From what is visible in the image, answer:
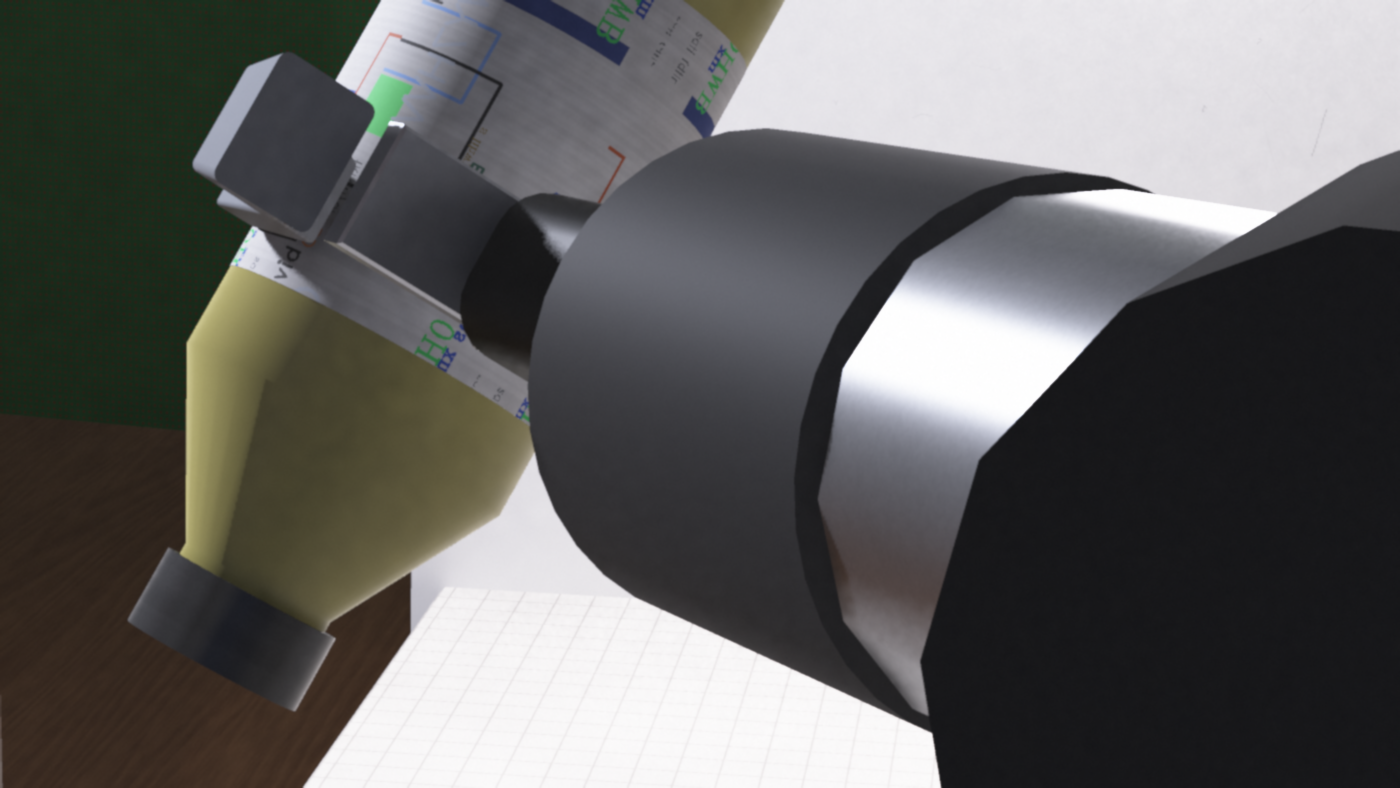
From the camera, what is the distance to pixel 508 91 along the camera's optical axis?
468mm

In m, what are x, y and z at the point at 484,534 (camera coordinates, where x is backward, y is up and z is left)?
(-1.062, -0.049, 0.075)

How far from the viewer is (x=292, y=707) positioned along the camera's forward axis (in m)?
0.482

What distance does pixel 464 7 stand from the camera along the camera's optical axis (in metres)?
0.472

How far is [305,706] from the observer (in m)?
3.038

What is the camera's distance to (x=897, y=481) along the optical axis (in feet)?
1.014

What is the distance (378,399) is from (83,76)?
3722 mm

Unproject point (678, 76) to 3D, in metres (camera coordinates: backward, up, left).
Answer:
(-0.478, 0.049, 0.003)

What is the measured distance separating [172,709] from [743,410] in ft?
9.028

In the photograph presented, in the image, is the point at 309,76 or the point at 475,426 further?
the point at 475,426

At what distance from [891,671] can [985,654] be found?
3.07 inches

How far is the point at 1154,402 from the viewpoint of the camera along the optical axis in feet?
0.784

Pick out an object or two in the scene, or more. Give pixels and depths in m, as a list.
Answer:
- bottle [372,377]: 0.463 m

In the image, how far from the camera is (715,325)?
1.129 ft

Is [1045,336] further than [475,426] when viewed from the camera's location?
No

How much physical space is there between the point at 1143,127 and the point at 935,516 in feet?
2.369

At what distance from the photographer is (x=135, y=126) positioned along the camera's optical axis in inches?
160.42

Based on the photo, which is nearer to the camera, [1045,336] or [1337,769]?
[1337,769]
